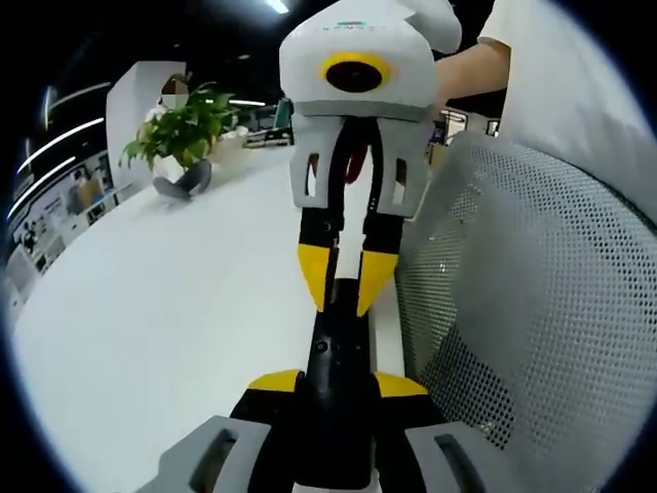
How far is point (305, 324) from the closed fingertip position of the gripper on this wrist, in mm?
43

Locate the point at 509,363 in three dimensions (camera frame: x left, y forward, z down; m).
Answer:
(-0.110, 0.097, 0.064)

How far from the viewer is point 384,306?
0.174 metres

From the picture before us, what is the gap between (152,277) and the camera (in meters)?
0.196

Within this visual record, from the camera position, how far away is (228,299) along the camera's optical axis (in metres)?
0.178

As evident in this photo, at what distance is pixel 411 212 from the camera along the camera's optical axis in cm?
12.2

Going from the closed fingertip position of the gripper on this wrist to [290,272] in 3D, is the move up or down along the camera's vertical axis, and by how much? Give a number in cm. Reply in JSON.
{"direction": "up", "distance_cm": 4.2}

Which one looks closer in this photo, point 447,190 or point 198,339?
point 198,339

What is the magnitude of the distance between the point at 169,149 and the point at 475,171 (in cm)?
65.4

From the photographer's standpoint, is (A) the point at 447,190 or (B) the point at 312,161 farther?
(A) the point at 447,190

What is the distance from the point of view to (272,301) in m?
0.179

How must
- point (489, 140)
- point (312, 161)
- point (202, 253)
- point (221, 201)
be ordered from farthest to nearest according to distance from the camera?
point (221, 201) → point (202, 253) → point (489, 140) → point (312, 161)

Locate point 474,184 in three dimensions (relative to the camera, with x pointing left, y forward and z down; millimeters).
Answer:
(-124, 161, -72)

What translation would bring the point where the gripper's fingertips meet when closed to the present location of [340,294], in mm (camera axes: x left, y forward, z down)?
(-3, 36, -28)

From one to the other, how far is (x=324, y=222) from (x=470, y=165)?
0.157 metres

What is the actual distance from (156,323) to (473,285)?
0.919 feet

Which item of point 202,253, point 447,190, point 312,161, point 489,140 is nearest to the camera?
point 312,161

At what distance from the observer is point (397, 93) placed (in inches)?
3.15

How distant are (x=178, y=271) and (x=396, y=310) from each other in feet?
0.802

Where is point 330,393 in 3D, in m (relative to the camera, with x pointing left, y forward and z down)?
(0.005, 0.098, 0.067)

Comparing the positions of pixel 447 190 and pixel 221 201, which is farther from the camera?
pixel 221 201

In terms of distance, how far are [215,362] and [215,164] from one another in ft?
1.835

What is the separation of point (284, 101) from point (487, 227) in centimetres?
161.6

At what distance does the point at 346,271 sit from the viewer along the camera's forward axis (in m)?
0.211

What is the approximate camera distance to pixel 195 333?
145 millimetres

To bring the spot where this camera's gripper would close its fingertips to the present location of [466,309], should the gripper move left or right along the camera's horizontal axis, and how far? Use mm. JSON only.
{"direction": "right", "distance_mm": 100}

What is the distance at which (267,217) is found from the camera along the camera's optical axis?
0.315m
